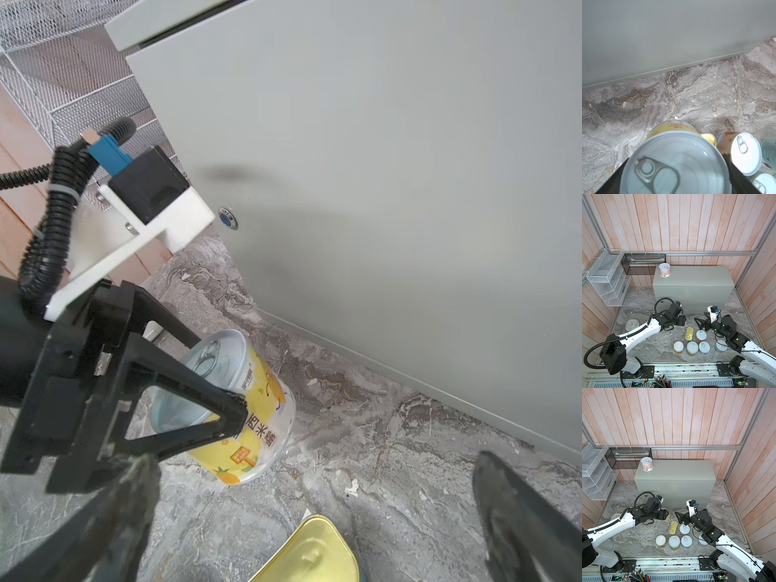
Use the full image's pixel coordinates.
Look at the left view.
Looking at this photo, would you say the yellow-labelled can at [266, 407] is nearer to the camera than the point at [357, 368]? yes
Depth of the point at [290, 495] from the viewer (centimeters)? 31.1
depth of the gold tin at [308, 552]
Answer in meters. 0.234
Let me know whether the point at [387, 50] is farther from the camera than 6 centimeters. yes
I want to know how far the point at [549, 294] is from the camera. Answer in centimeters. 17.1
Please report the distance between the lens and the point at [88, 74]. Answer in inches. 23.9
